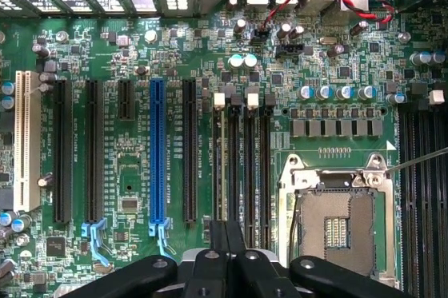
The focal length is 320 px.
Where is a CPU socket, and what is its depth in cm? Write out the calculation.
Location: (338, 220)
Edges: (278, 220), (393, 219)
Size in pixels = √((393 − 278)² + (220 − 219)²) = 115 px
True size ≈ 7.7 cm
Distance from the camera = focal length × true size ÷ size in pixels = 320 × 7.7 ÷ 115 = 21.4 cm
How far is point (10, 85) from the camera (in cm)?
19.9
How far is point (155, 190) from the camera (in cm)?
19.9
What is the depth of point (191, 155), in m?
0.205
